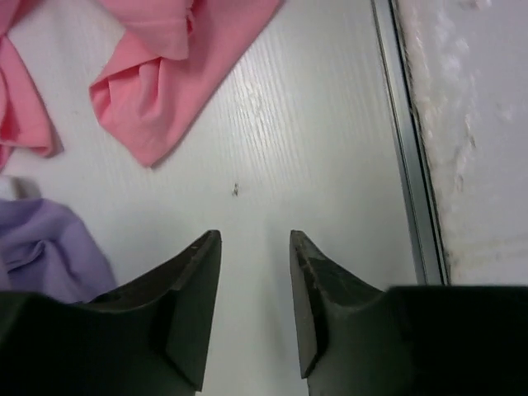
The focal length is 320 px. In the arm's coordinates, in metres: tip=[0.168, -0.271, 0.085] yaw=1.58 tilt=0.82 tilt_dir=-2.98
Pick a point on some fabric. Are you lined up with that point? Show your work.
Fabric: pixel (50, 256)
Spot straight below the gripper: (277, 216)
Offset right in the picture ≈ -0.175 m
Offset up in the picture ≈ -0.032 m
Picture right, in the arm's axes = (cos(yaw), sin(yaw)) = (cos(1.58), sin(1.58)) = (-0.009, 1.000)
Picture up, in the arm's axes = (-sin(yaw), cos(yaw)) = (-1.000, -0.009)
Move = offset right × picture right + offset up × picture up = -0.175 × (-0.009, 1.000) + (-0.032) × (-1.000, -0.009) = (0.034, -0.175) m
New position = tip + move = (0.168, -0.271) + (0.034, -0.175) = (0.202, -0.446) m
Length of the move = √(0.034² + (-0.175)²) = 0.178 m
Lined up (within 0.02 m)? 0.178 ≥ 0.02, so no
